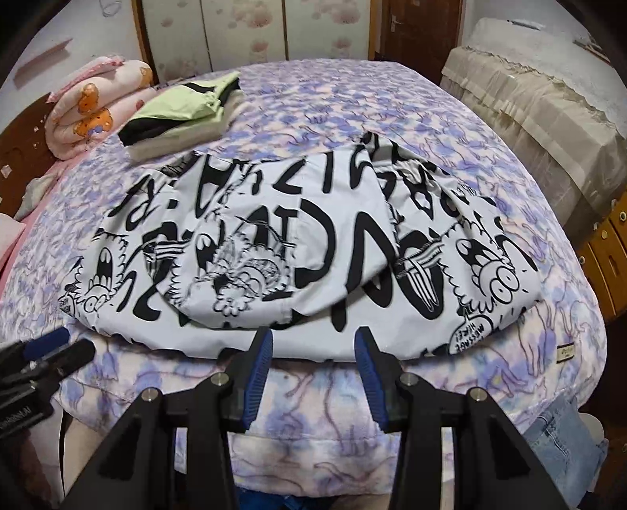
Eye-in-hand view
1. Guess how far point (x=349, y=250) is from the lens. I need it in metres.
~0.231 meters.
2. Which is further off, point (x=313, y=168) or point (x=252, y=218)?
Point (x=313, y=168).
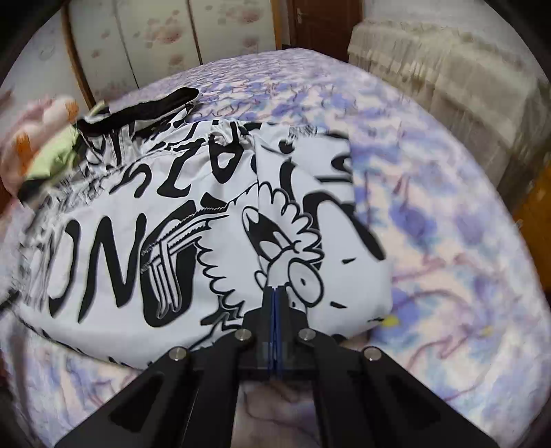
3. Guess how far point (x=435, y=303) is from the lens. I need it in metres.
~0.118 meters.
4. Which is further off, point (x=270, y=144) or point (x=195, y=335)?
Point (x=270, y=144).
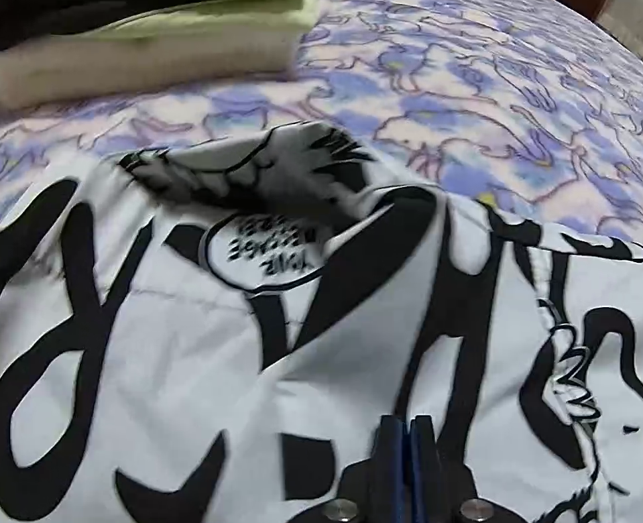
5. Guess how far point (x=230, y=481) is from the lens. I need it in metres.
~0.100 meters.
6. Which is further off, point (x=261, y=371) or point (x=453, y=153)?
Point (x=453, y=153).
